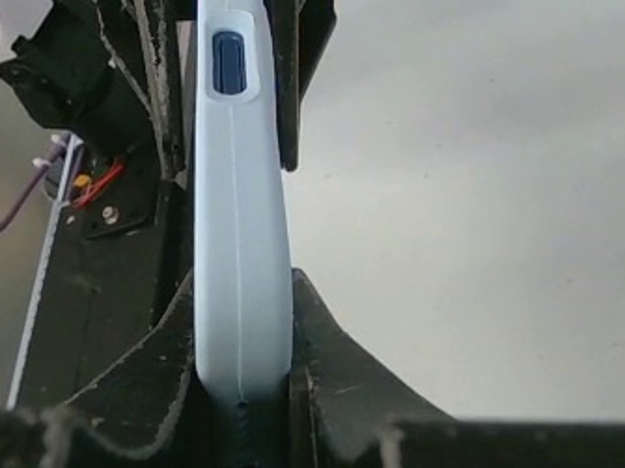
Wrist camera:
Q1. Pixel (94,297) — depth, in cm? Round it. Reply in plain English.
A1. Pixel (94,297) is at a depth of 54 centimetres.

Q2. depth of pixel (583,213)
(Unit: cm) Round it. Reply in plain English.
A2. From where the picture was taken, pixel (583,213) is about 40 centimetres away.

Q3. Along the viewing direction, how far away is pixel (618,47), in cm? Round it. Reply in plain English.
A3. Relative to the camera, pixel (618,47) sits at a depth of 45 centimetres.

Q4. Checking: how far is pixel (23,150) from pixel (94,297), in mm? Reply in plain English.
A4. Pixel (94,297) lies at a distance from pixel (23,150) of about 239 millimetres.

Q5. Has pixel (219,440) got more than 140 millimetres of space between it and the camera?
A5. no

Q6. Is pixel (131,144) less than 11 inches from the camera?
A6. no

